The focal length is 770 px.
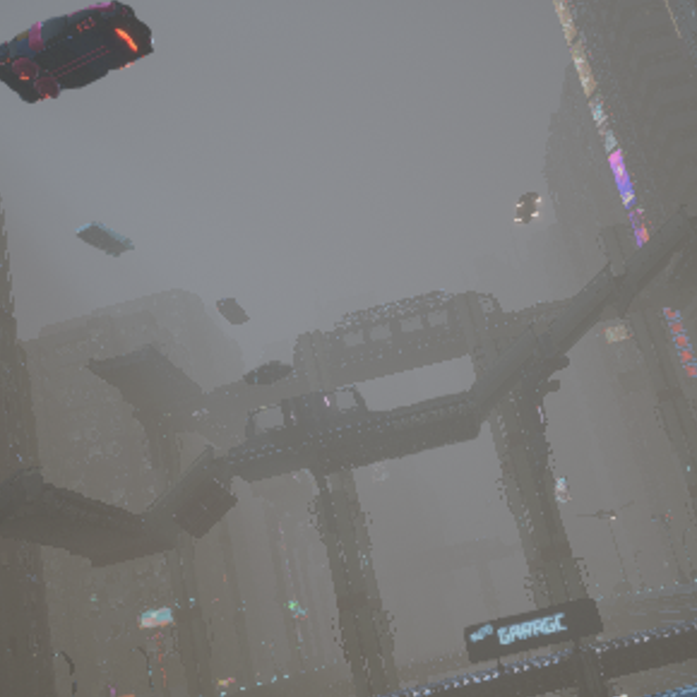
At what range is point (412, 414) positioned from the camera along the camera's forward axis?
54.1 m

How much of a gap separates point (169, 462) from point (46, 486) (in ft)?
100

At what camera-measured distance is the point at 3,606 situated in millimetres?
53116

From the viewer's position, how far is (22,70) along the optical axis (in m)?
22.5

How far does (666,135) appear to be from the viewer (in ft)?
253

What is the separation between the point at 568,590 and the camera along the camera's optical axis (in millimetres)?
54145

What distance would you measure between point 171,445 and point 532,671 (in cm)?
4220

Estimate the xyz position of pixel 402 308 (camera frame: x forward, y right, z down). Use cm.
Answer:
(7922, 580, -357)

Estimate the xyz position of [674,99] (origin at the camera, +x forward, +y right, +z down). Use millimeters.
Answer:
(77409, 32554, -24149)

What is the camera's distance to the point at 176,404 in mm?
72890

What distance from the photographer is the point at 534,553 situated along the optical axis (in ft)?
213

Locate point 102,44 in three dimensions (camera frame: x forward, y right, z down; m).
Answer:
(22.23, -6.50, -7.97)

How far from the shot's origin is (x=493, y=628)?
42.0m

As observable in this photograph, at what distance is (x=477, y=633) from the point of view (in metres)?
42.1

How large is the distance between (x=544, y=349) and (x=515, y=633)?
20132 mm

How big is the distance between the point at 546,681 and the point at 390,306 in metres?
43.7
